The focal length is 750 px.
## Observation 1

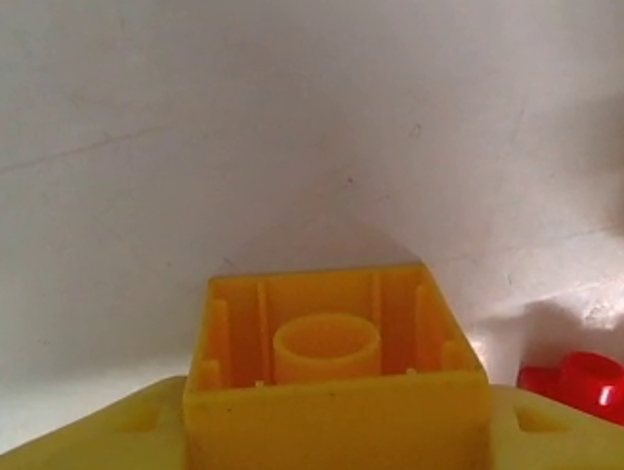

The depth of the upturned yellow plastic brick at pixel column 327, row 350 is 9.5 centimeters.
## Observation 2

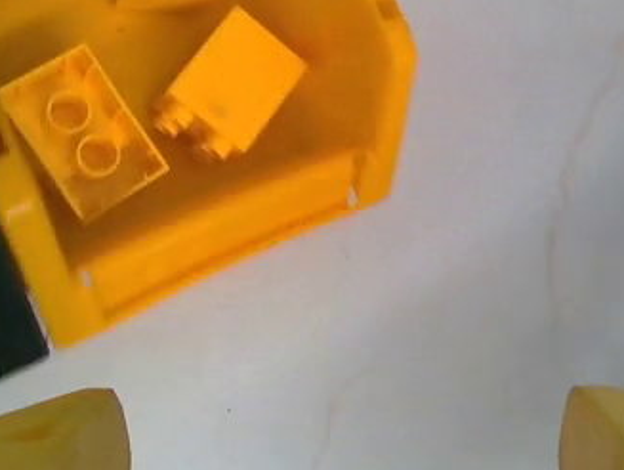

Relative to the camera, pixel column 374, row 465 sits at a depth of 29.1 centimeters.
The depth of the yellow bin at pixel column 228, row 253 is 23.9 centimeters.
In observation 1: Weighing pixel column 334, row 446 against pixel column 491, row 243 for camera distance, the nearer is pixel column 334, row 446.
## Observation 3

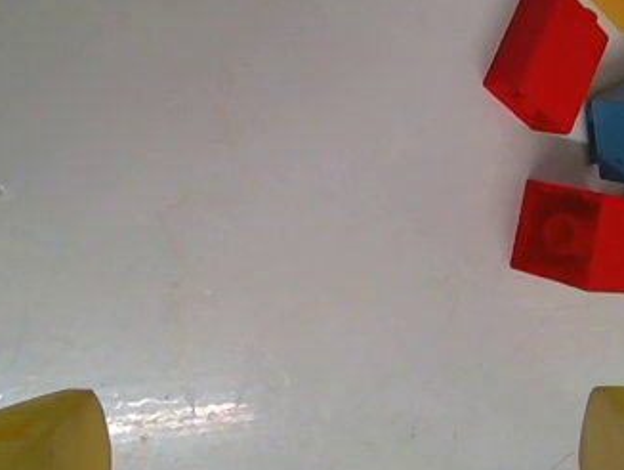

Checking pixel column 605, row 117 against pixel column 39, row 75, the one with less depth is pixel column 39, row 75.
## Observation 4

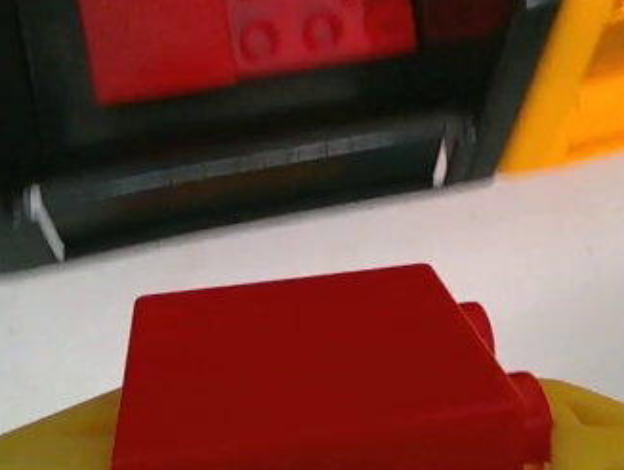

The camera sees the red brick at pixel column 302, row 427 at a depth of 7.1 centimeters.
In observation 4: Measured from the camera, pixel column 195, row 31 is 16.6 centimeters away.
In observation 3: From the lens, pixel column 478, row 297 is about 25.5 centimeters away.
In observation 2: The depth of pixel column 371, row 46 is 22.0 centimeters.
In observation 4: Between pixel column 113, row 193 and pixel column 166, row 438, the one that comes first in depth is pixel column 166, row 438.
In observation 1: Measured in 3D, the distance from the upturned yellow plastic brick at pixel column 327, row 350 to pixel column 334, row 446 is 1.5 centimeters.
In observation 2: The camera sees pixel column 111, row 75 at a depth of 25.6 centimeters.
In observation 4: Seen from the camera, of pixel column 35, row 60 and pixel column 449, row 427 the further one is pixel column 35, row 60.
